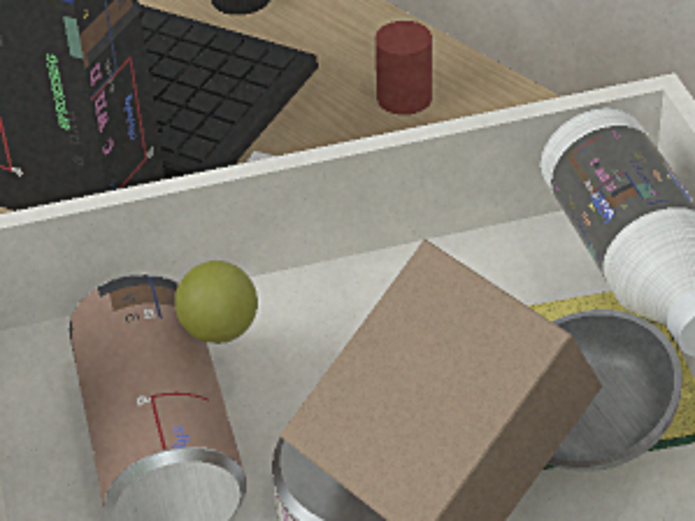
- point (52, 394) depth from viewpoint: 84.7 cm
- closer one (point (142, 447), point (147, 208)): point (142, 447)
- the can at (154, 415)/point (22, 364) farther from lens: point (22, 364)
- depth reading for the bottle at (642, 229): 79.1 cm
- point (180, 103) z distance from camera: 99.0 cm
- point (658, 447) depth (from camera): 81.0 cm
